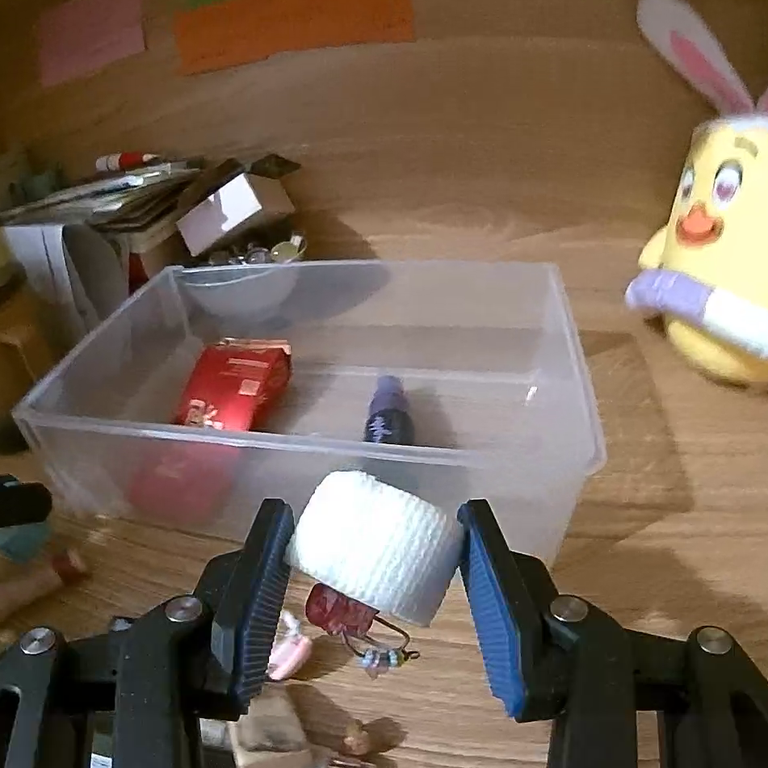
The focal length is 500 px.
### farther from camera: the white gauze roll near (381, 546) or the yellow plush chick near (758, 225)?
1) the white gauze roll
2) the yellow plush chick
2

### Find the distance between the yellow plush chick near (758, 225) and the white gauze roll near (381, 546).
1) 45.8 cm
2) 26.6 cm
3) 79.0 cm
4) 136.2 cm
2

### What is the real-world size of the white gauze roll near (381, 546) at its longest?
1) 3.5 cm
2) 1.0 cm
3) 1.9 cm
1

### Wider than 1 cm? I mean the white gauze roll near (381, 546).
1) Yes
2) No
1

